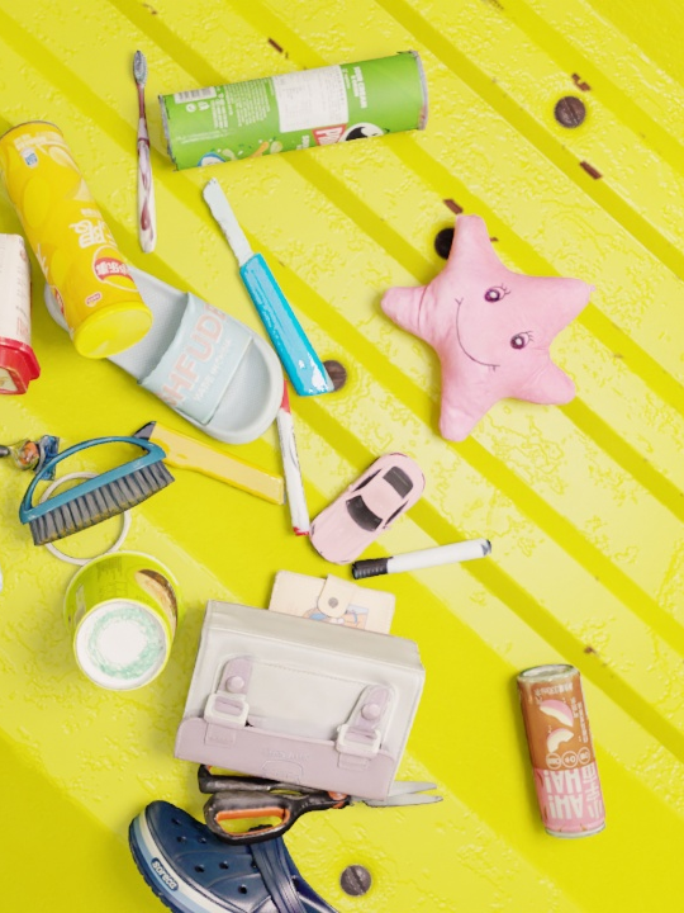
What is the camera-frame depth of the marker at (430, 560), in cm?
107.5
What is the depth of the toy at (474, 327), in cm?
104.7
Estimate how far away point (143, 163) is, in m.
1.067
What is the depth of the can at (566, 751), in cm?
105.7
